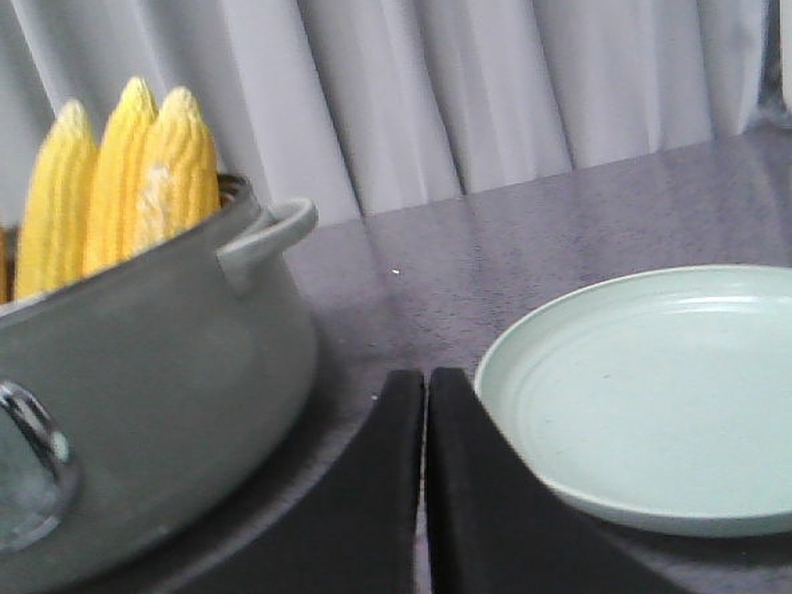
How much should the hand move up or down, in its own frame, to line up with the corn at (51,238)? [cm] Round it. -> The up/down offset of the corn at (51,238) from the tool axis, in the gripper's frame, is 7cm down.
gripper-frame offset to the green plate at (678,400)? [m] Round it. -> Using the gripper's own axes, the move from the fingertips to the green plate at (678,400) is 0.12m to the right, 0.11m down and 0.17m forward.
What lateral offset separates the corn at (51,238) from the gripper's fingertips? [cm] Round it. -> Maybe 23cm to the left.
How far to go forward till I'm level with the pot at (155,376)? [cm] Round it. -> About 15cm along the axis.
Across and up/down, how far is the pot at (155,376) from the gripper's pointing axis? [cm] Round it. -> The sideways and vertical offset from the gripper's axis to the pot at (155,376) is 11cm to the left and 8cm down.
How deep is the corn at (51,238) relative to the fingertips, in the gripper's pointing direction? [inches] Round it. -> Something like 11in.
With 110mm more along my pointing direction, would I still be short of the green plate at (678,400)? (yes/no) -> Yes
